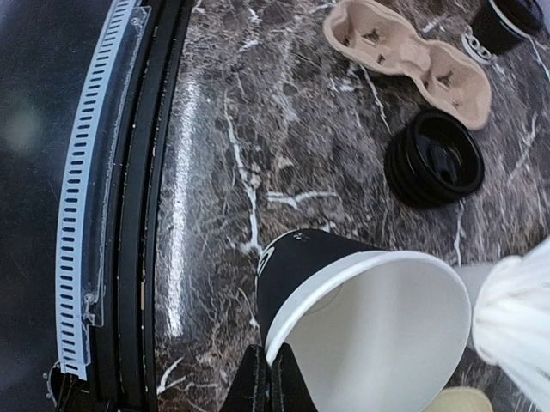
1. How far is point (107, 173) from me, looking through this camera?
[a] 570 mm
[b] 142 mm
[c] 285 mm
[c]
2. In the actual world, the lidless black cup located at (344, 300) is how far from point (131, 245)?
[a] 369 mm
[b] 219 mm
[b]
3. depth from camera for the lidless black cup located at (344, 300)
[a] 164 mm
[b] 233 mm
[a]
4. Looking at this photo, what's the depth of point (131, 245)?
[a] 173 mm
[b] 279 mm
[b]
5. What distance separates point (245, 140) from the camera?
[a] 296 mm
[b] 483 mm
[a]
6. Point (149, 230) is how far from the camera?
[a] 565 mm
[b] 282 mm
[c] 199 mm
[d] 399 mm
[b]
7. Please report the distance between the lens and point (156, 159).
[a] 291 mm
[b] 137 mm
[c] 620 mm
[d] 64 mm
[a]
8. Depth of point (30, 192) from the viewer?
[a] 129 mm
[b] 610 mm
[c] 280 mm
[c]
